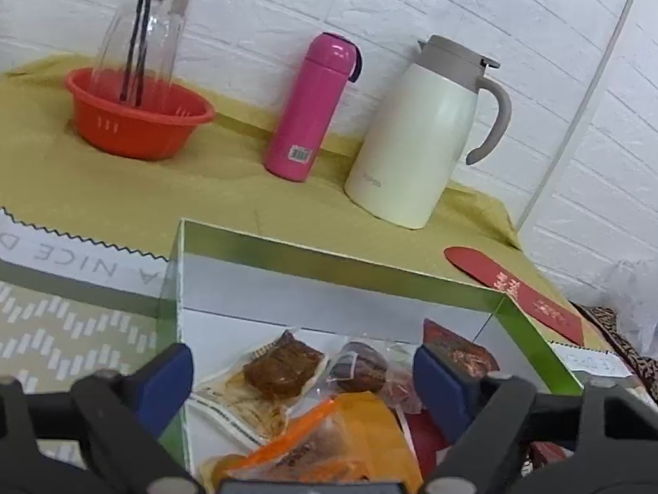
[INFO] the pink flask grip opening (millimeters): 58
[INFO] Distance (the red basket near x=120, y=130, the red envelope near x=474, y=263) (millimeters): 472
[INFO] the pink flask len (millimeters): 196
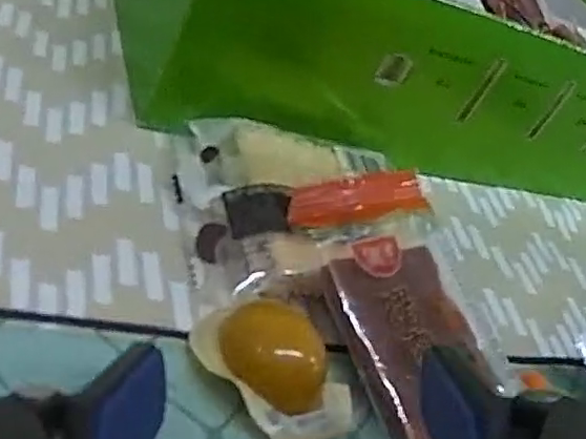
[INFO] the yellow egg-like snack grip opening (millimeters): 26
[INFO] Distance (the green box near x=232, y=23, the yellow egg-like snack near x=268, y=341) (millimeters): 93
